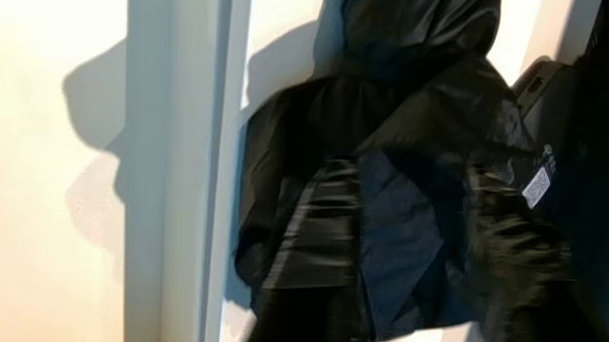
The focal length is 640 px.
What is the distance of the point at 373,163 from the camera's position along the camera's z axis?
280mm

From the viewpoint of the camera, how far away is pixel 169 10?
40.3 cm

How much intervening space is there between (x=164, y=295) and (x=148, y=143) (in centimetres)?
12.2

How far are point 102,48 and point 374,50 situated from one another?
0.180m

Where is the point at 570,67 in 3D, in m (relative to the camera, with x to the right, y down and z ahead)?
(0.184, -0.072, 0.429)

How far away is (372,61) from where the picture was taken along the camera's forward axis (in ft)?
0.999

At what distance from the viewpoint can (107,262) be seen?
455 mm

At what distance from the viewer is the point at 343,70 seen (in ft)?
1.061

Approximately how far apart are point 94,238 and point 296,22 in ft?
0.725

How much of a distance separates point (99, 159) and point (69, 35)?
0.081 metres

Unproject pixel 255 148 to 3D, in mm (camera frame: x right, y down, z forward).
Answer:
(-24, -11, 321)

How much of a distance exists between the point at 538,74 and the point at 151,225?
0.292 meters

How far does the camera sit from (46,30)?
1.236ft

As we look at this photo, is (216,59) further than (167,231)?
No

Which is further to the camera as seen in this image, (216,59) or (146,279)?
(146,279)

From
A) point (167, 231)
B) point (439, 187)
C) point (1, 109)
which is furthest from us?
point (167, 231)

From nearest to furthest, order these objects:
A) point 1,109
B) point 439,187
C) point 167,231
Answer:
point 439,187 → point 1,109 → point 167,231

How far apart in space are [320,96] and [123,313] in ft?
0.850

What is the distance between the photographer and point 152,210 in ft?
1.499

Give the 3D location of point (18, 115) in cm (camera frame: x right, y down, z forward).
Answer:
(-16.6, -3.1, 38.6)

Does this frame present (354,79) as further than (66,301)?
No

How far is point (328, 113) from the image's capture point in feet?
1.021

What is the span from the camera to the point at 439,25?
29.8cm
